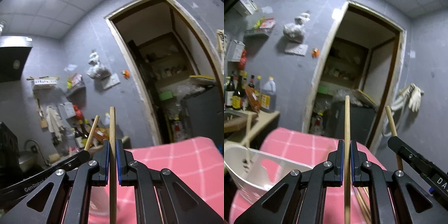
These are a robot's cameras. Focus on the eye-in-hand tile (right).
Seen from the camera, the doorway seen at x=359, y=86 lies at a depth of 81.9 inches.
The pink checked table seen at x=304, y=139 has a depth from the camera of 17.6 inches.
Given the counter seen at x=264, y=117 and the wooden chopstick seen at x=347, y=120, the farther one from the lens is the counter.
